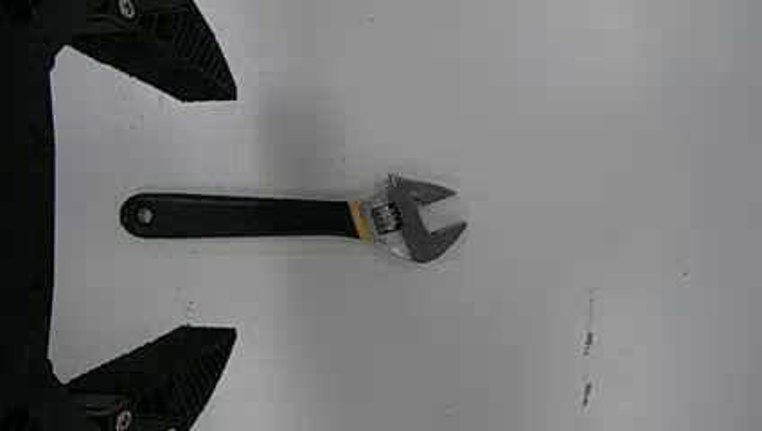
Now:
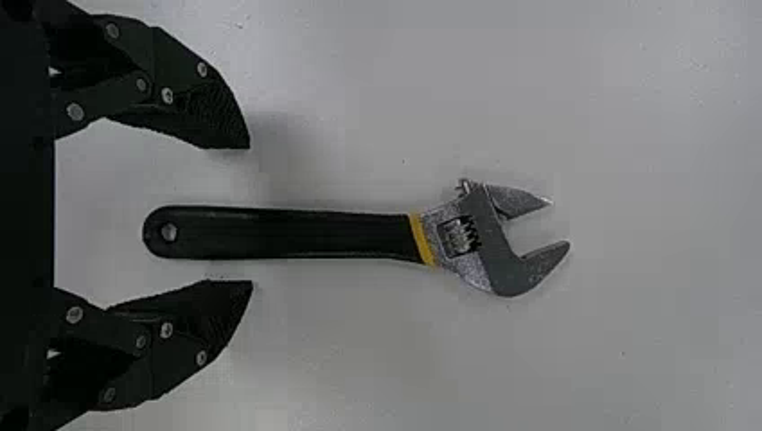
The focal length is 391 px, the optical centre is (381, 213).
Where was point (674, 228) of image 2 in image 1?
[519, 229]
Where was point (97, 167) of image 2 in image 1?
[82, 176]
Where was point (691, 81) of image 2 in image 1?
[533, 131]
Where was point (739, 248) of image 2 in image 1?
[556, 241]
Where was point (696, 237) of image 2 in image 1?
[531, 234]
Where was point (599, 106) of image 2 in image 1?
[475, 145]
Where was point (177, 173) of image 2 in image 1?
[156, 183]
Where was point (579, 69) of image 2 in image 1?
[464, 118]
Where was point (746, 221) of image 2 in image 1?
[561, 224]
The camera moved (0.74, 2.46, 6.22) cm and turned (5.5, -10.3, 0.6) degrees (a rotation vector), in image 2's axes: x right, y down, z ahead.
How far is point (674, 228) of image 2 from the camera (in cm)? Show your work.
Same point in image 1: (519, 229)
Lens distortion: small
Corrected for the turn = (519, 229) rotated by (-5.5, 10.3, -0.6) degrees = (607, 268)
Shift in x = 607 − 674 = -67 px
Pixels from centre = 607 − 381 = 226 px
Depth = (focal length × move right − pixels from centre × move ahead) / shift = (391 × 0.74 − 226 × 6.22) / (-67) = (289.34 − 1405.72) / (-67) = -1116.38 / (-67) = 16.7 cm
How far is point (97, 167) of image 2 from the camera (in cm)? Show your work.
Same point in image 1: (82, 176)
Lens distortion: small
Corrected for the turn = (82, 176) rotated by (-5.5, 10.3, -0.6) degrees = (182, 218)
Shift in x = 182 − 97 = 85 px
Pixels from centre = 182 − 381 = -199 px
Depth = (focal length × move right − pixels from centre × move ahead) / shift = (391 × 0.74 − (-199) × 6.22) / 85 = (289.34 − (-1237.78)) / 85 = 1527.12 / 85 = 18.0 cm
